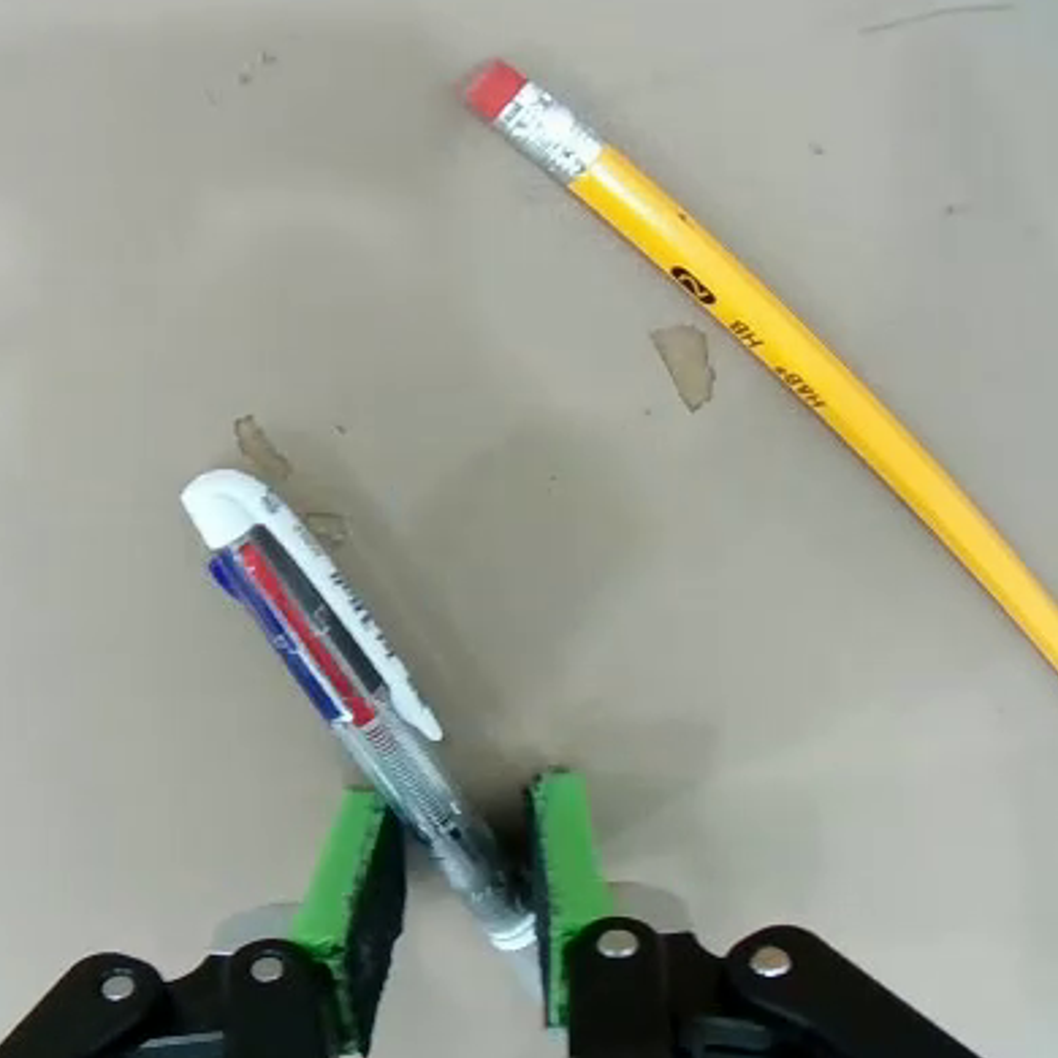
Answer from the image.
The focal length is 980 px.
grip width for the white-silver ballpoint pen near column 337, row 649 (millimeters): 13
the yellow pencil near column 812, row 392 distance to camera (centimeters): 12.3
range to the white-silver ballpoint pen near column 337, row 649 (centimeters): 13.4
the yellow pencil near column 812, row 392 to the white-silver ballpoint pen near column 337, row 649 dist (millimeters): 74
